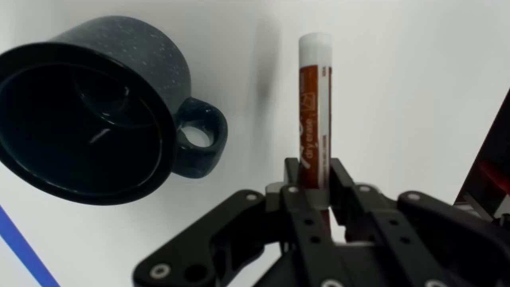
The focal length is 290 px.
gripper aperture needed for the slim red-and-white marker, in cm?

1.5

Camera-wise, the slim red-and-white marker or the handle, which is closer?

slim red-and-white marker

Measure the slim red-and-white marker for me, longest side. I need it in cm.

7.8

